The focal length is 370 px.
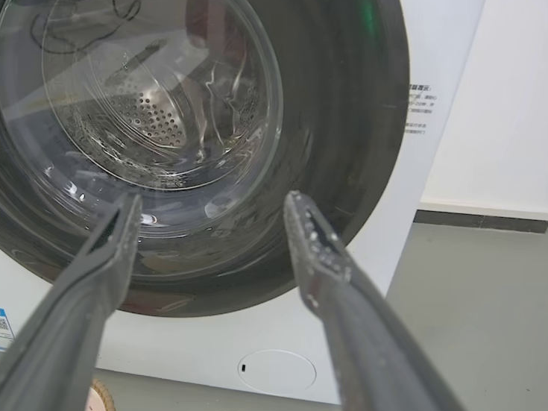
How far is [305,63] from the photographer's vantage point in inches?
12.17

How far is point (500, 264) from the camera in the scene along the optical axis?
0.978 meters

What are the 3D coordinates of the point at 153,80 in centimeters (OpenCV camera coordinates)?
(-13.4, -14.0, 39.0)

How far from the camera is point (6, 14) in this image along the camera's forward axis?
299mm

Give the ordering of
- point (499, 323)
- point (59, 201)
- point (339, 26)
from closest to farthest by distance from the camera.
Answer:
point (339, 26), point (59, 201), point (499, 323)

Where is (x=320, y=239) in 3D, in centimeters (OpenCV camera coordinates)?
(1.1, 0.9, 9.8)

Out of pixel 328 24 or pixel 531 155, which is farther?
pixel 531 155

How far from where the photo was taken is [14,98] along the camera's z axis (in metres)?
0.350

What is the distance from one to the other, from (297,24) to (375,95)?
84mm

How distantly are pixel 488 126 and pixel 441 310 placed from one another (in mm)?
429

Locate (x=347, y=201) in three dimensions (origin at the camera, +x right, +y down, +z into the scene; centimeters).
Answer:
(6.5, -0.5, 35.7)

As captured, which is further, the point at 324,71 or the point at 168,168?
the point at 168,168

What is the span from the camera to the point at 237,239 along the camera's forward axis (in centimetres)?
39.8

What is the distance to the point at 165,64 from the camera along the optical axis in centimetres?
38.0

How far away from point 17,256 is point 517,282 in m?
1.007

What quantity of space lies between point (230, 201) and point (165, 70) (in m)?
0.162

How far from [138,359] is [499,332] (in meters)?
0.685

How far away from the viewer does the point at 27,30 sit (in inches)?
12.75

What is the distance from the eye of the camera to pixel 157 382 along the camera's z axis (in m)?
0.620

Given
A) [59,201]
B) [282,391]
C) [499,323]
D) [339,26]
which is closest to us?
[339,26]

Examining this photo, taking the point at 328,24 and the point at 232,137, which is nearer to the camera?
the point at 328,24

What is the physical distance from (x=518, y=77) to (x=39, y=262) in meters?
0.977

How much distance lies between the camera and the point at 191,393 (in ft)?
2.017
